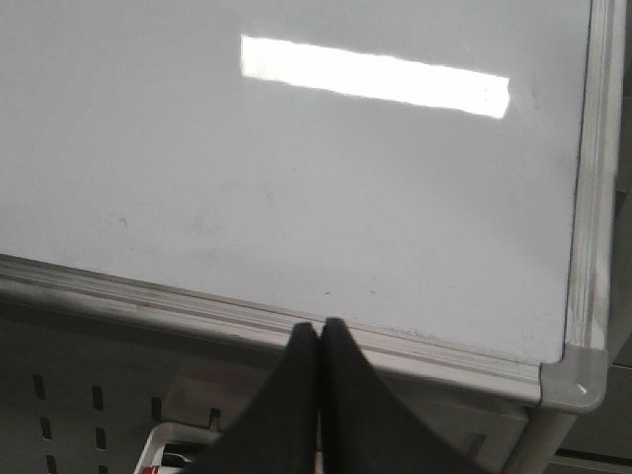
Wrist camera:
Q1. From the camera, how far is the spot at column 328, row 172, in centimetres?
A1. 25.1 centimetres

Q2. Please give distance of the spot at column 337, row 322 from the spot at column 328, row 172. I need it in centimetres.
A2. 14.7 centimetres

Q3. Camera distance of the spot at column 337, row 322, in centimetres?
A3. 11.3 centimetres

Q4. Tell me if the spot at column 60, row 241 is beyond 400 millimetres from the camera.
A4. nope

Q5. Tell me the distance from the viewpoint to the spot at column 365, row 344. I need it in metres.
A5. 0.226 metres

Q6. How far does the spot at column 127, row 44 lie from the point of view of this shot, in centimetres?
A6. 25.9 centimetres

